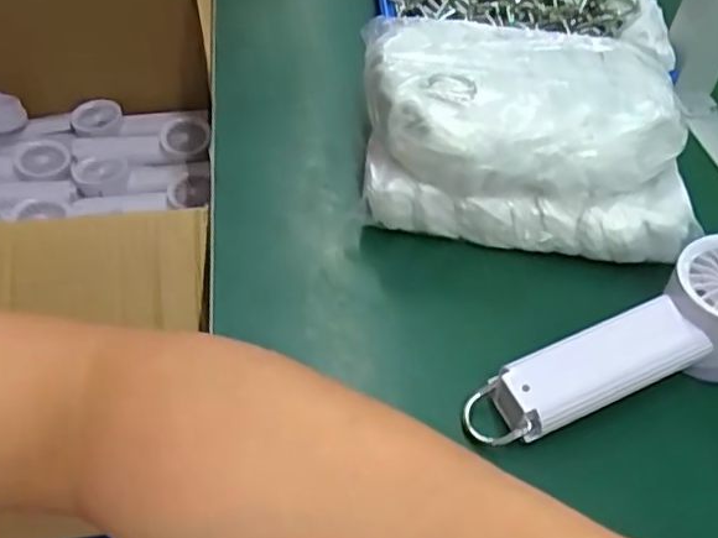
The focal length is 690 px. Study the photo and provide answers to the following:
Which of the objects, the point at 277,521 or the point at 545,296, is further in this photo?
the point at 545,296

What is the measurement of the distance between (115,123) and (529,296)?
67.6 centimetres

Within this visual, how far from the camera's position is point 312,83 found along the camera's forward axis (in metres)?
0.88

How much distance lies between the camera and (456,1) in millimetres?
619

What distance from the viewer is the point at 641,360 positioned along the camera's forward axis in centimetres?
36.1

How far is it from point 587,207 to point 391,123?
0.14 m

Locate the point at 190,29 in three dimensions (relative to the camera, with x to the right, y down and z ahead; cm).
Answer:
(-20.5, -29.2, 84.2)

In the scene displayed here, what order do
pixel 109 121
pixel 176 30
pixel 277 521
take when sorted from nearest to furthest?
pixel 277 521, pixel 176 30, pixel 109 121

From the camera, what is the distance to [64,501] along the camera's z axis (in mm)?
289

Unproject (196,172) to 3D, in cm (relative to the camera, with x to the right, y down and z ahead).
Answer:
(-20.1, -11.9, 85.7)

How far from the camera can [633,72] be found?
0.47 m

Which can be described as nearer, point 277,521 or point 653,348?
point 277,521

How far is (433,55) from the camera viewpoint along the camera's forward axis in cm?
46.1

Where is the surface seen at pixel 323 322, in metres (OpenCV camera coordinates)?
(-0.021, 0.032, 0.419)

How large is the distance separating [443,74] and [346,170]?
0.11 m

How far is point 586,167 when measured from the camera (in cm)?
42.3

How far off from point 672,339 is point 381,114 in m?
0.22

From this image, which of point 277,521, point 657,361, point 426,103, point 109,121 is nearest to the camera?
point 277,521

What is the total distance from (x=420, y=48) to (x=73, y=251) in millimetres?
286

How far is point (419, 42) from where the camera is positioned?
1.586ft

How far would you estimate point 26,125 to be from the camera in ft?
3.02

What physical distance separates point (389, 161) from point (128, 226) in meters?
0.20
